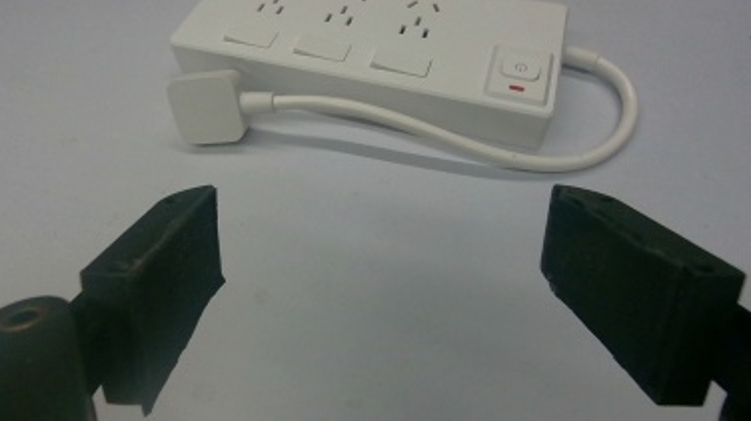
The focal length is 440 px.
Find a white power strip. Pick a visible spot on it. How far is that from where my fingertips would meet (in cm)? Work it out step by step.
Where the fingertips would meet: at (375, 208), depth ~ 11.2 cm
White power strip: at (442, 54), depth ~ 22.5 cm
Ahead = object depth - fingertip depth = 22.5 - 11.2 = 11.3 cm
Right of the fingertips ~ 4.4 cm
Down from the fingertips ~ -7.3 cm
Distance = sqrt(ahead**2 + right**2 + down**2) = sqrt(11.3**2 + 4.4**2 + (-7.3)**2) = 14.2 cm
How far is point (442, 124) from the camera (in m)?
0.22
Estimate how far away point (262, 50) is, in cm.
24.0
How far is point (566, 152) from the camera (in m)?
0.22
